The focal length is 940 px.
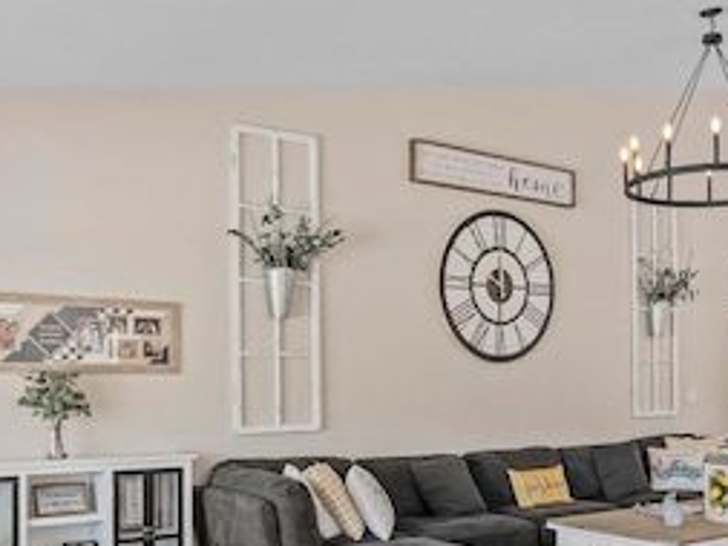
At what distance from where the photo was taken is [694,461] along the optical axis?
252 inches

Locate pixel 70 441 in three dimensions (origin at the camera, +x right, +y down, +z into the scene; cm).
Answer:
(-146, 87, 493)

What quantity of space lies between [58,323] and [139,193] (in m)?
0.80

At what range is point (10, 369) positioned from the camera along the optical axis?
4.86m

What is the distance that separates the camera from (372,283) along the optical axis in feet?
19.6

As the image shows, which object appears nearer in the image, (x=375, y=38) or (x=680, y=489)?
(x=375, y=38)

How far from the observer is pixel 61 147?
5.08 metres

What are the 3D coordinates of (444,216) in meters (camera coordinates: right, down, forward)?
(0.55, -0.36, 6.29)

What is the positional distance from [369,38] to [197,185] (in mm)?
1324

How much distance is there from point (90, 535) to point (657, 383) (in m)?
4.47

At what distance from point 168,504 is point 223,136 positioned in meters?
2.04

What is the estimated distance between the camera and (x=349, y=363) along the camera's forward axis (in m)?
5.83

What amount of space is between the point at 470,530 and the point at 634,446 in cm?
204

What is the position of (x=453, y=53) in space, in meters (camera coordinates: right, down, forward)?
(0.50, -1.16, 5.16)

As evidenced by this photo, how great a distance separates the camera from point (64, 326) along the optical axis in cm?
497

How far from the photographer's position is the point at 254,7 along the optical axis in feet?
13.5

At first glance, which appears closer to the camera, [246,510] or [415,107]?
[246,510]

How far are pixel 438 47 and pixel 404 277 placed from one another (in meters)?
1.61

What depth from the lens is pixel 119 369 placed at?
5075mm

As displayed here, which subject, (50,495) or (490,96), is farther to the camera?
(490,96)

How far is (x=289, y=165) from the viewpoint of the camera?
5.74 metres
